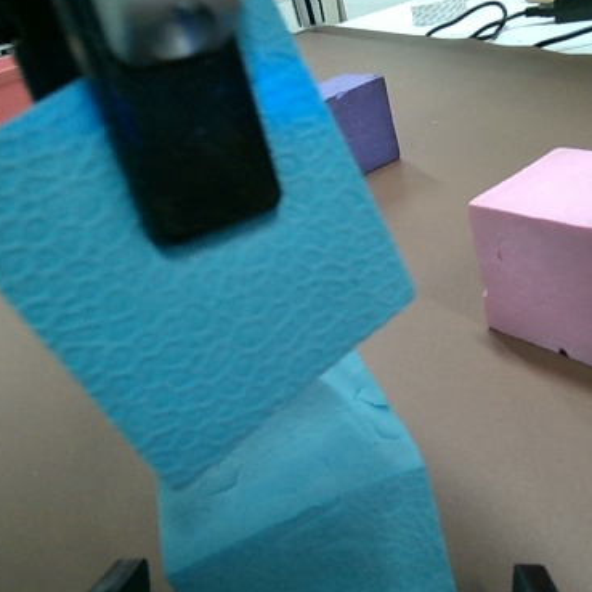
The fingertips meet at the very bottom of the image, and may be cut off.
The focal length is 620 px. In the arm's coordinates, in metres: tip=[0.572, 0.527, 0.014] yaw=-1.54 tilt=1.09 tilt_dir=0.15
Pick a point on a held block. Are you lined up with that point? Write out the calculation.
Held block: at (167, 300)
Where the gripper would land if lowered straight down: (337, 576)
Error right in the picture ~ -0.005 m
Error up in the picture ~ -0.006 m, ignoring height (the point only appears above the landing spot because of the viewpoint)
Picture right, in the arm's axes = (cos(yaw), sin(yaw)) = (cos(-1.54), sin(-1.54)) = (0.031, -1.000)
Picture up, in the arm's axes = (-sin(yaw), cos(yaw)) = (1.000, 0.031)
Move = error right * picture right + error up * picture up = -0.005 * (0.031, -1.000) + (-0.006) * (1.000, 0.031) = (-0.006, 0.005) m
Goal = tip + move = (0.572, 0.527) + (-0.006, 0.005) = (0.566, 0.532) m
Distance to move = sqrt((-0.006)**2 + 0.005**2) = 0.008 m
Lined up (within 0.02 m)? 0.008 < 0.02, so yes
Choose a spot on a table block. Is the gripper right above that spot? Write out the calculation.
Table block: at (310, 567)
Where the gripper would land if lowered straight down: (337, 576)
Error right in the picture ~ -0.001 m
Error up in the picture ~ -0.009 m
Picture right, in the arm's axes = (cos(yaw), sin(yaw)) = (cos(-1.54), sin(-1.54)) = (0.031, -1.000)
Picture up, in the arm's axes = (-sin(yaw), cos(yaw)) = (1.000, 0.031)
Move = error right * picture right + error up * picture up = -0.001 * (0.031, -1.000) + (-0.009) * (1.000, 0.031) = (-0.009, 0.001) m
Goal = tip + move = (0.572, 0.527) + (-0.009, 0.001) = (0.563, 0.528) m
Distance to move = sqrt((-0.009)**2 + 0.001**2) = 0.009 m
Lined up (within 0.02 m)? 0.009 < 0.02, so yes
